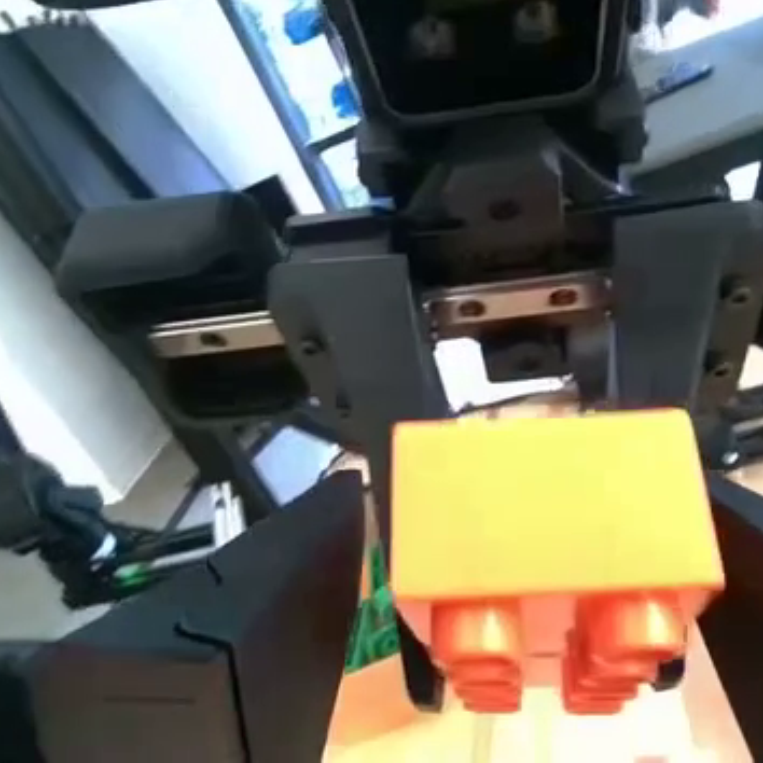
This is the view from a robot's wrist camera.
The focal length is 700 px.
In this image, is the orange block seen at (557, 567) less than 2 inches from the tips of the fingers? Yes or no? Yes.
